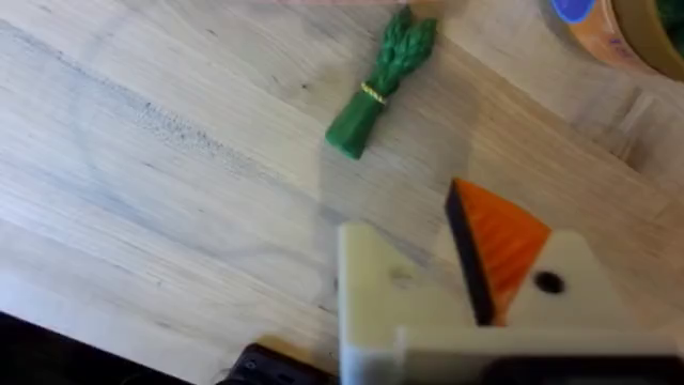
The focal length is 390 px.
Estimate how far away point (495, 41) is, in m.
0.27
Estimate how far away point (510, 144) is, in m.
0.28
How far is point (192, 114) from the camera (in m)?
0.28
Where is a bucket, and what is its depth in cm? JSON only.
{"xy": [631, 39], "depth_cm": 20.7}
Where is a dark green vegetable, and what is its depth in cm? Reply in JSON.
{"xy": [381, 87], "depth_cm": 26.5}
